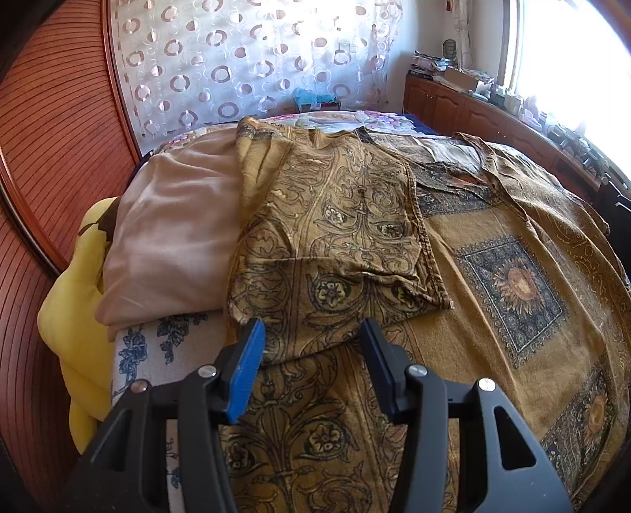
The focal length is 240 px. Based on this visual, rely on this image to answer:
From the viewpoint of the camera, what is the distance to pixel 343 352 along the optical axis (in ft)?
0.393

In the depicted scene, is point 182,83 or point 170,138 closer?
point 182,83

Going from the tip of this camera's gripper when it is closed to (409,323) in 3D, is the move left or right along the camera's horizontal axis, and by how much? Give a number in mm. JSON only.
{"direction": "right", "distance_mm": 56}

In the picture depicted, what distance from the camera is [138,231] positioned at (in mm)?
144

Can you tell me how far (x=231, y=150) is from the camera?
0.193 metres

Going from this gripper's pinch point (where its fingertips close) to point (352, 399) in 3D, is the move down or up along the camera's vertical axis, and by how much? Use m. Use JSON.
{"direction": "down", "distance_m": 0.032}

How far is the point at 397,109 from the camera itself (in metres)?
1.868

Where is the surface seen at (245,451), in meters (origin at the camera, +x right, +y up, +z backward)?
(-0.032, -0.089, -0.085)

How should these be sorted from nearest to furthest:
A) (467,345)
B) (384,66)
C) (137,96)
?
1. (467,345)
2. (137,96)
3. (384,66)

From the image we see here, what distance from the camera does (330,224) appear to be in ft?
0.516

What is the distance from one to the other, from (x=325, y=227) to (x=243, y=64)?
6.267 ft

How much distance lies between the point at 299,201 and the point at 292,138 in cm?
14.0

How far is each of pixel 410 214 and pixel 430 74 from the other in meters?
2.130

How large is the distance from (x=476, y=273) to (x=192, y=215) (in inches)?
8.07

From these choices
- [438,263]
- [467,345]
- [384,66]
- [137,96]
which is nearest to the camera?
[467,345]

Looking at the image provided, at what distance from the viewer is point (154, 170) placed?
0.201m

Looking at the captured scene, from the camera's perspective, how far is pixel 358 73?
5.021 ft

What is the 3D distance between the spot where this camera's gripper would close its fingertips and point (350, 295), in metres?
0.027

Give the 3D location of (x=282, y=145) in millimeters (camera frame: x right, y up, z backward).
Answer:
(-25, 97, -184)

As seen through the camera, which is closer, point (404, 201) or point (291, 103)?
point (404, 201)

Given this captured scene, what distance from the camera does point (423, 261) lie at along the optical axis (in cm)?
15.5

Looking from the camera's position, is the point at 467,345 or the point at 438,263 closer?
the point at 467,345

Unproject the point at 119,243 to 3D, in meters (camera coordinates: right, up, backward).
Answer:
(-0.156, 0.015, -0.149)

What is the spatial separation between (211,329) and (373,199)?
0.155 metres

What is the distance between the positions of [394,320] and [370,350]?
0.043 m

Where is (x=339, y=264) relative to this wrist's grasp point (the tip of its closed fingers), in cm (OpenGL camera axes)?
(1.5, 3.3, -0.9)

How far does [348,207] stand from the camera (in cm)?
18.0
